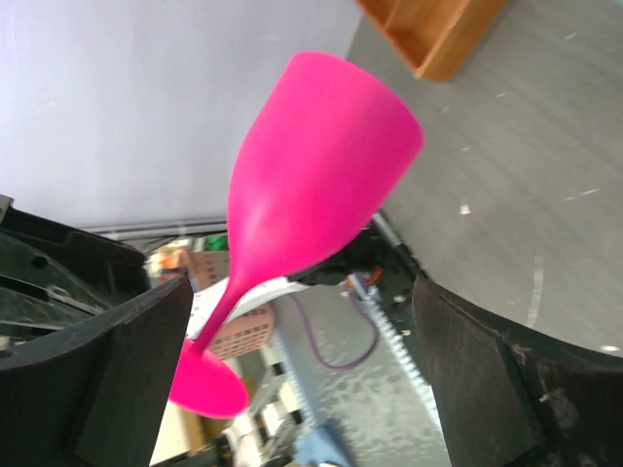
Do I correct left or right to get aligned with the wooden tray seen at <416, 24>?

right

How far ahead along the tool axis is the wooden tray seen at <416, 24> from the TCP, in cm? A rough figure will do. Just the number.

42

